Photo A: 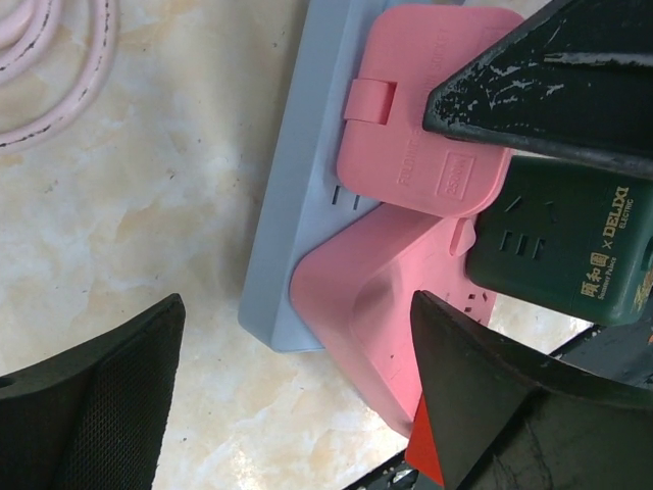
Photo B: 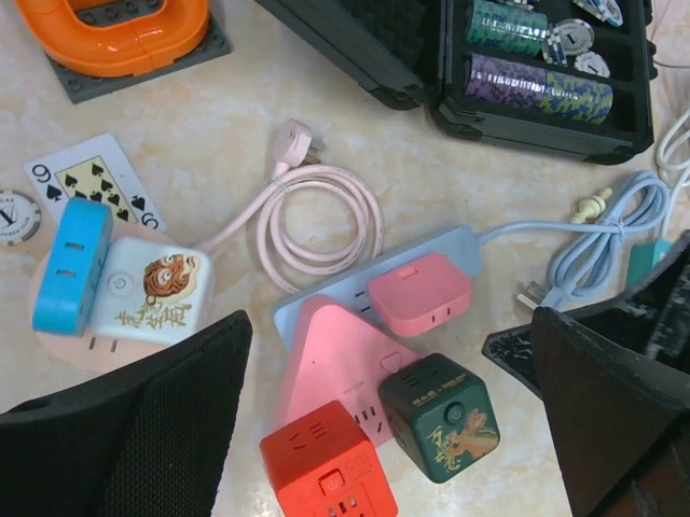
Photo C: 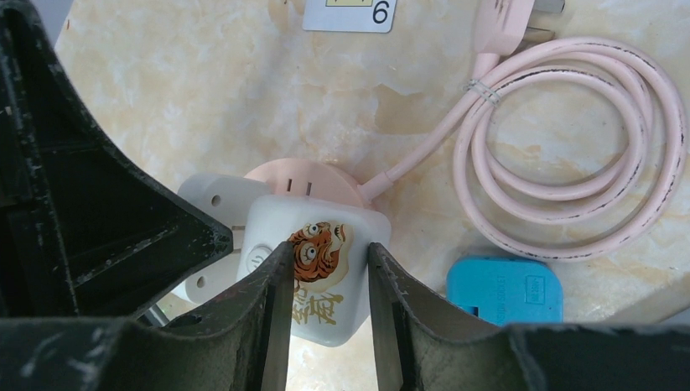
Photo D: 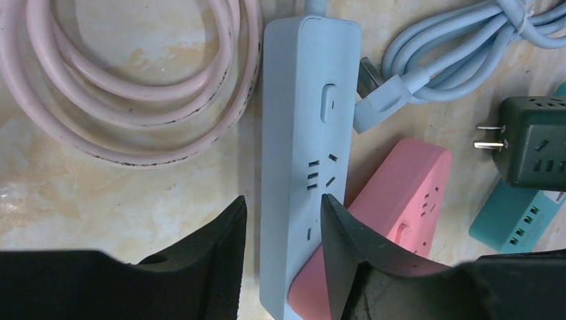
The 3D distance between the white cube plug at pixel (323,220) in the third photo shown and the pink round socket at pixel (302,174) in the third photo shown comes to 68 mm.
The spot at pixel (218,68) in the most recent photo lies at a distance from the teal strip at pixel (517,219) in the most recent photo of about 269 mm.
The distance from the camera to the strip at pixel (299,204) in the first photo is 163 mm.
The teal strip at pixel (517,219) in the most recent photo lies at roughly 255 mm from the camera.
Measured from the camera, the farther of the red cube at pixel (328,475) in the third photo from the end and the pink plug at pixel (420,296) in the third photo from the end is the pink plug.
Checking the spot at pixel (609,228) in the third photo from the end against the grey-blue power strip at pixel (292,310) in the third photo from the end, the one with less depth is the grey-blue power strip at pixel (292,310) in the third photo from the end.
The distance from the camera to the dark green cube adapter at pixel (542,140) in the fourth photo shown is 197 mm.
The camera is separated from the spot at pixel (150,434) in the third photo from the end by 88 mm.
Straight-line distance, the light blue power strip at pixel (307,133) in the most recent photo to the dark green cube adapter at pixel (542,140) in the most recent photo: 165 mm.
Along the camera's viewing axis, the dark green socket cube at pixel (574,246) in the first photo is 165 mm out.
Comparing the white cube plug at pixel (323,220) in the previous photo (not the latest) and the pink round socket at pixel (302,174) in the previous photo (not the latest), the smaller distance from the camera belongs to the white cube plug.
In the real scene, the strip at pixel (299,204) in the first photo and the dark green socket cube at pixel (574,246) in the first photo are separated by 102 mm, point to point.
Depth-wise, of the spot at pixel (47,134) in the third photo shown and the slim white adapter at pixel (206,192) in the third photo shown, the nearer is the spot at pixel (47,134) in the third photo shown.
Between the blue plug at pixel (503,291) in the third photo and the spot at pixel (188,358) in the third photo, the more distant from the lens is the blue plug at pixel (503,291) in the third photo.
